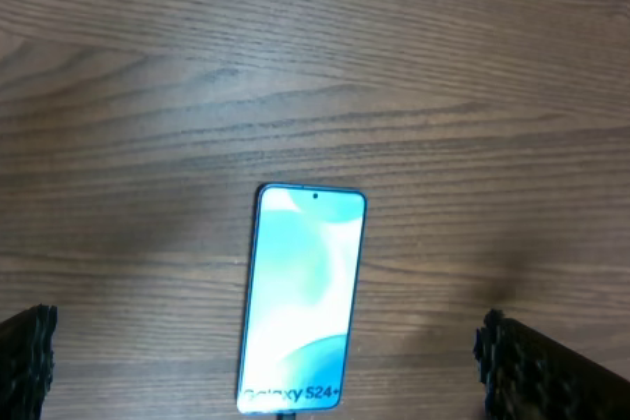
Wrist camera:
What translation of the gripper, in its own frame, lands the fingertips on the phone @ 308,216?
1.0 inches to the right, then 3.2 inches down, then 7.3 inches forward
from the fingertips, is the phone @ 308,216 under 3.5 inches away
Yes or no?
No
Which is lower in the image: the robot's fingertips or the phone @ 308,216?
The robot's fingertips
